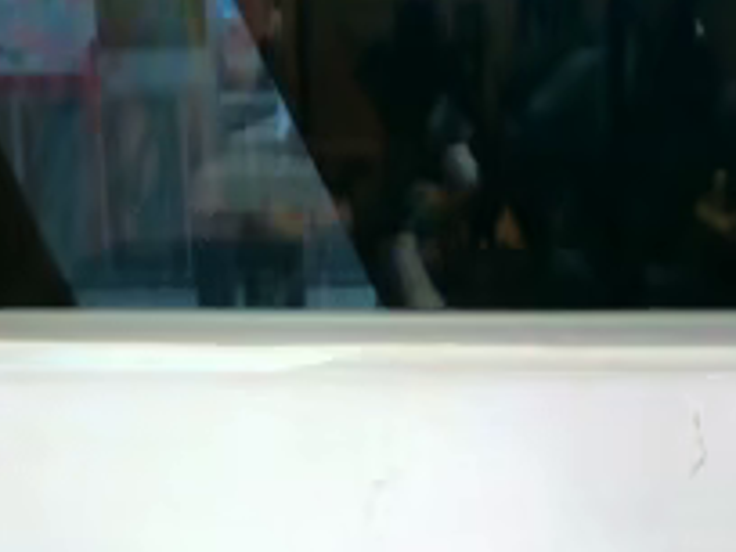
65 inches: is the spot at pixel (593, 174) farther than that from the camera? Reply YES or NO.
NO
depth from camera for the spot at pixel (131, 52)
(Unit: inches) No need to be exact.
29 inches
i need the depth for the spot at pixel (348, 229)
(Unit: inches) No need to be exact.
30 inches
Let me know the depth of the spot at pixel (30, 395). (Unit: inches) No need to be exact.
30 inches
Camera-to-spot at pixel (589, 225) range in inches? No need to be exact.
30 inches
